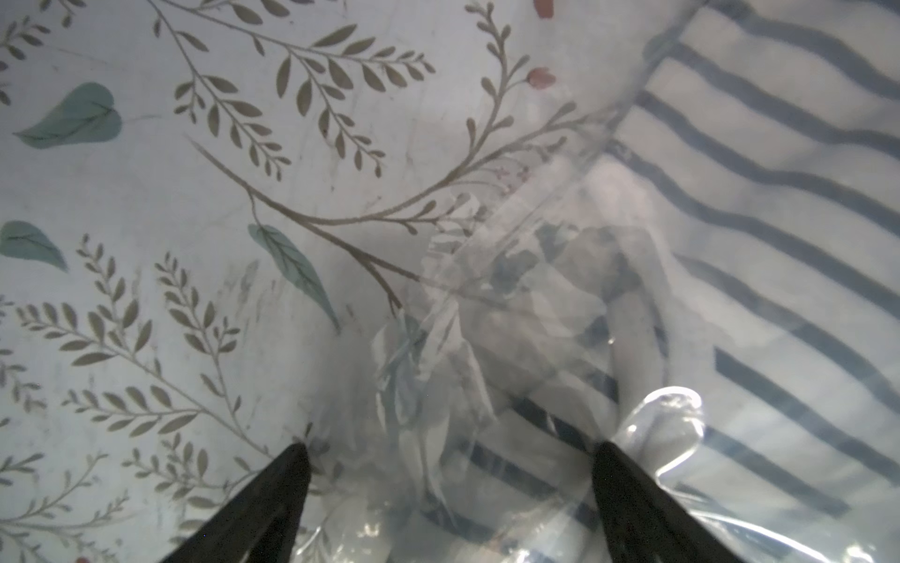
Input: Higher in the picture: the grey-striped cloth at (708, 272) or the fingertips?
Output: In the picture, the grey-striped cloth at (708, 272) appears higher than the fingertips.
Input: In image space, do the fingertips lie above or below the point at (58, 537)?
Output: The fingertips appear above the point at (58, 537) in the camera image.
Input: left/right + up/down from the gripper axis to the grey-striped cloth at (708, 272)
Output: Move the gripper 77 mm right and 48 mm up.
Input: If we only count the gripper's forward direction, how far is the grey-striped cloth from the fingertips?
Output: 22 mm along the approach axis.
